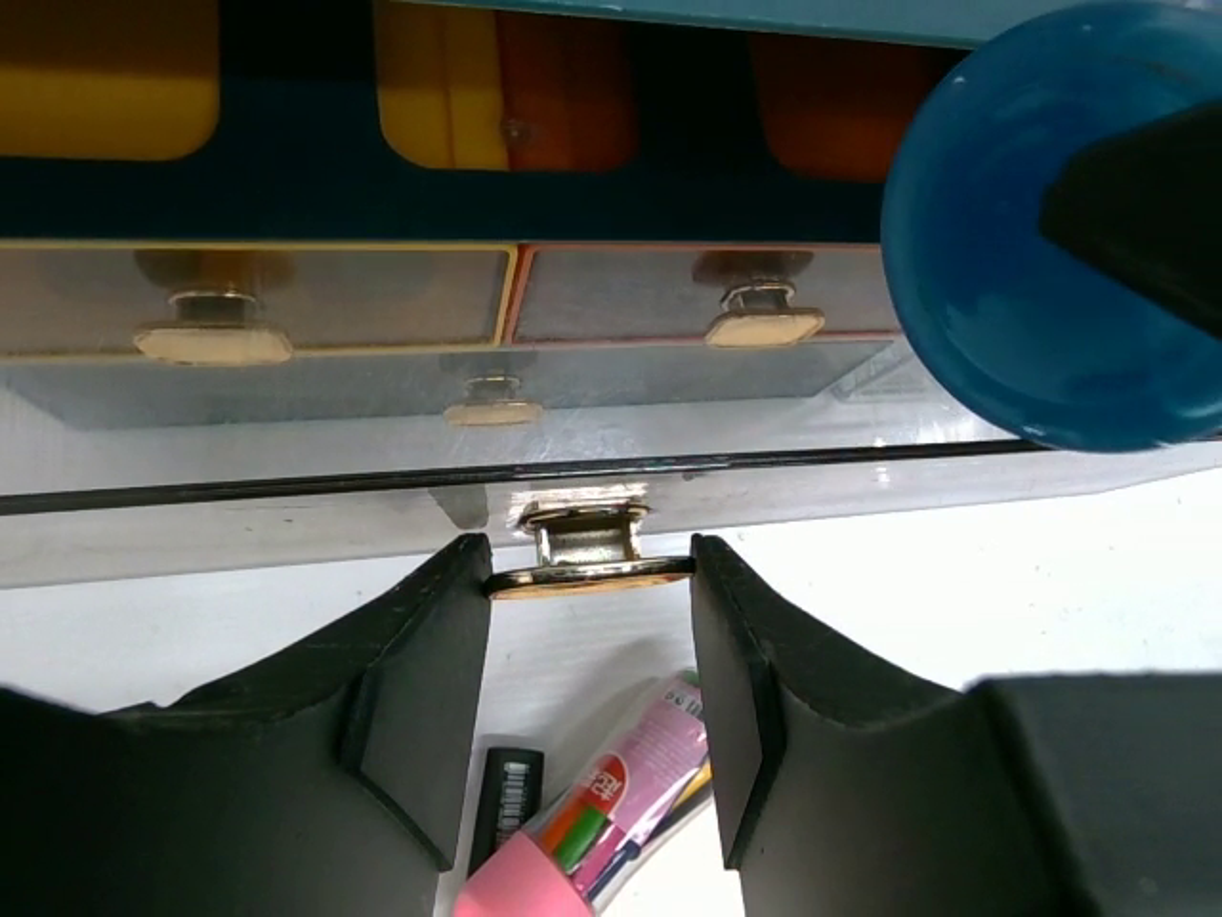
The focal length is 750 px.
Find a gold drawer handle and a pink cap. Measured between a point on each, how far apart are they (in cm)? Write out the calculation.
Gold drawer handle: at (587, 545), depth ≈ 13.6 cm
Pink cap: at (520, 883), depth ≈ 25.5 cm
Difference across the image ≈ 13.1 cm
Depth difference = 25.5 - 13.6 = 11.9 cm
Distance = √(difference across the image² + depth difference²) = √(13.1² + 11.9²) = 17.7 cm
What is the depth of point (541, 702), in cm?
32.0
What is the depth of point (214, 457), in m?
0.310
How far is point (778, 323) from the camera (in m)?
0.243
